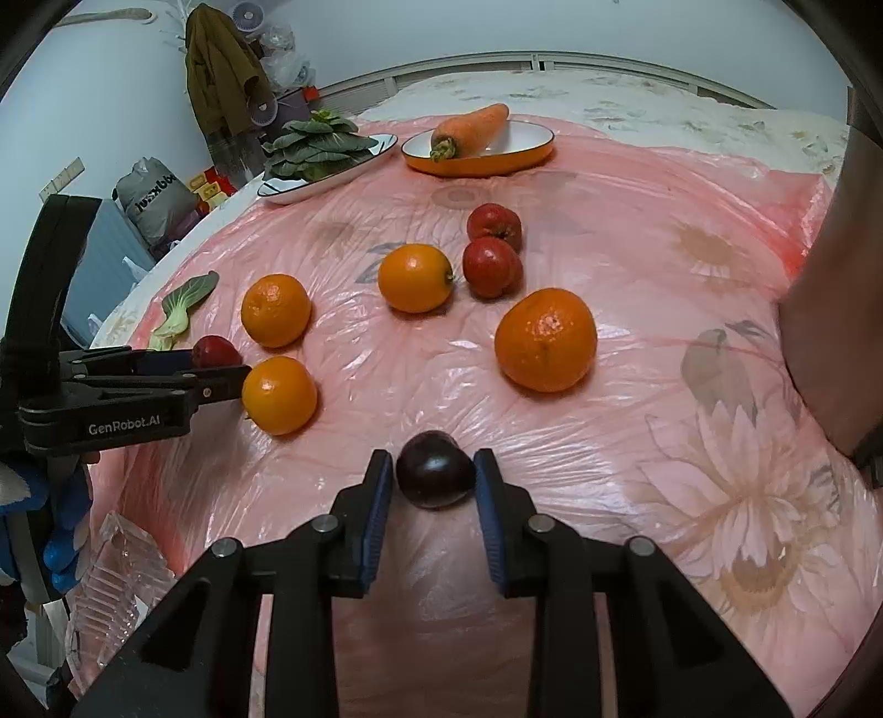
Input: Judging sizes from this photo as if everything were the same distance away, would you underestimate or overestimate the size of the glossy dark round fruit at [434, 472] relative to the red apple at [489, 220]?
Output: overestimate
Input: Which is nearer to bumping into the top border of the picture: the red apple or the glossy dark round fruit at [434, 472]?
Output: the red apple
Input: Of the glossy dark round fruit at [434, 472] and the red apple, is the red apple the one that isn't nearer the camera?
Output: yes
